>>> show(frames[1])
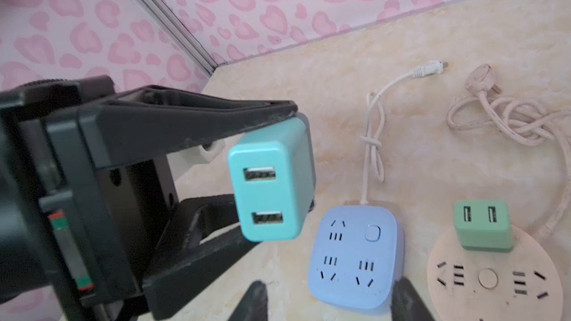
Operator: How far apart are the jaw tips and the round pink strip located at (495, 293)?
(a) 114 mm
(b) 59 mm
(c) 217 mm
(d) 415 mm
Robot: c
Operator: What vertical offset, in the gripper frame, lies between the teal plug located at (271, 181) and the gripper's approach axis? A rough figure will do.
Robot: 18 mm up
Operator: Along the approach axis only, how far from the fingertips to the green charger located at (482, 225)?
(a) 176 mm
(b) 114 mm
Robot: b
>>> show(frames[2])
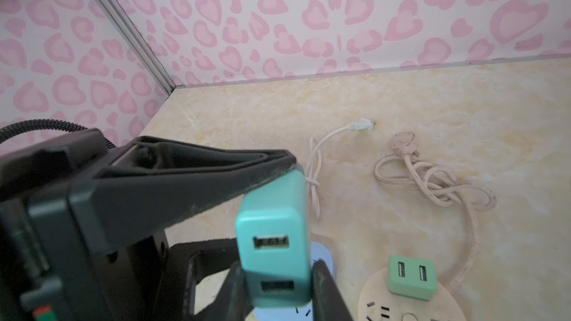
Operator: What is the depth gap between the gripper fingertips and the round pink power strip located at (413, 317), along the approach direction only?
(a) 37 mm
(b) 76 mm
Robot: b
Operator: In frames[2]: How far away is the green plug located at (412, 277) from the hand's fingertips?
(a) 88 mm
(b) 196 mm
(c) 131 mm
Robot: b
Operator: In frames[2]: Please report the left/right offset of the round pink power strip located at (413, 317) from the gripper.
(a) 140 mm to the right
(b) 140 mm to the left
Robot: a
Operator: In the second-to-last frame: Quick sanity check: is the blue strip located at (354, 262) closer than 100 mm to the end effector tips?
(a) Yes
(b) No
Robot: b
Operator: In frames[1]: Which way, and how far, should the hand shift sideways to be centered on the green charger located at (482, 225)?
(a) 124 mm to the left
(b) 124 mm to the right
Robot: b
